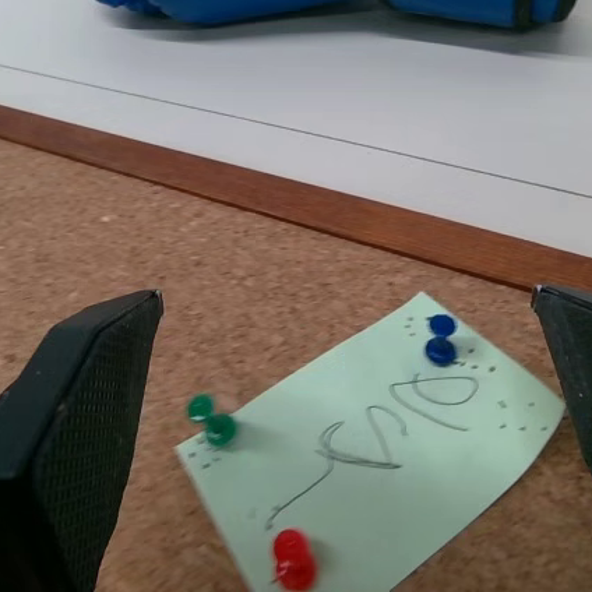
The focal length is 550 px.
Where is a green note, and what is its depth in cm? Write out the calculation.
Location: (411, 439)
Endpoints: (217, 528), (539, 380)
Span in the image = √((539 − 217)² + (528 − 380)²) = 354 px
Actual span ≈ 8.1 cm
Distance from the camera = focal length × actual span / span in the image = 550 × 8.1 / 354 = 12.6 cm
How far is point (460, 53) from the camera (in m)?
0.258
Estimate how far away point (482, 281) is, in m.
0.153
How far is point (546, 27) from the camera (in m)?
0.270
